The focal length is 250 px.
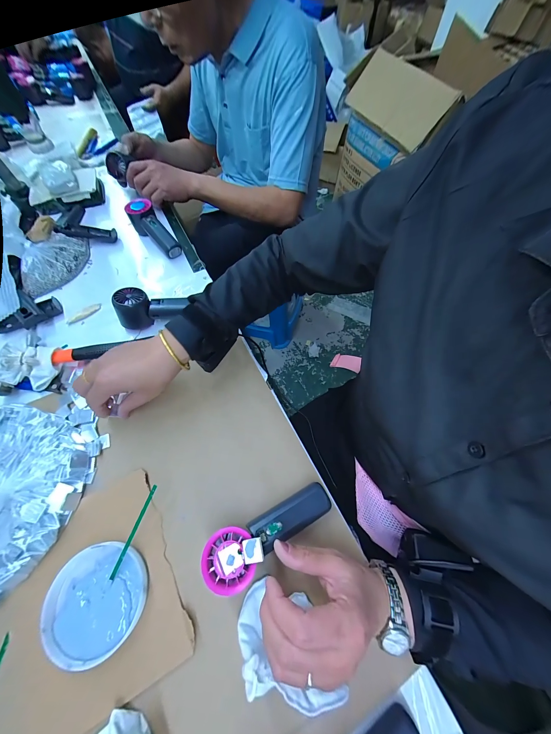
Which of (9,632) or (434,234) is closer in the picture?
(434,234)

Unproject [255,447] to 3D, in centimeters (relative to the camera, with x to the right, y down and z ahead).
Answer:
(-3.0, 12.0, 37.0)

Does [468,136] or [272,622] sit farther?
[272,622]

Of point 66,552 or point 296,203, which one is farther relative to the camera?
point 296,203

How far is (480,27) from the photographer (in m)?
1.184

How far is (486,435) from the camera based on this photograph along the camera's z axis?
18.1cm

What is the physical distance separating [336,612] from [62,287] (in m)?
0.664

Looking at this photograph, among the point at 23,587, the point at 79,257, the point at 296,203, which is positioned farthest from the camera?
the point at 296,203

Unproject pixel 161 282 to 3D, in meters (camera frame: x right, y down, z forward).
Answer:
(-0.240, -0.179, 0.522)

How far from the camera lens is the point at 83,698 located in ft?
0.807

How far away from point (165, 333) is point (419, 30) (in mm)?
2735

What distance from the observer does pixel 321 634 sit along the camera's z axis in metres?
0.188

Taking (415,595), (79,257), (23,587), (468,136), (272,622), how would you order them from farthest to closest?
(79,257)
(23,587)
(415,595)
(272,622)
(468,136)

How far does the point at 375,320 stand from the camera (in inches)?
9.47

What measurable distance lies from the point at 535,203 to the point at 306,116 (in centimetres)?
60.4

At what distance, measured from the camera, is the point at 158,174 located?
56.8 centimetres

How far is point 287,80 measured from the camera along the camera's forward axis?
0.497 m

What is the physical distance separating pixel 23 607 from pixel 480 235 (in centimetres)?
56.0

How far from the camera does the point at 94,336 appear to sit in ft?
1.485

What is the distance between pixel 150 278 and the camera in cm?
52.6

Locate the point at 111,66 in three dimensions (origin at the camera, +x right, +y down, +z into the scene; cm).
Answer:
(-89.7, -164.7, 135.5)

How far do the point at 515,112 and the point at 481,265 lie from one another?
88 millimetres

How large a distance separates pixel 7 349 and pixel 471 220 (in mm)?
600
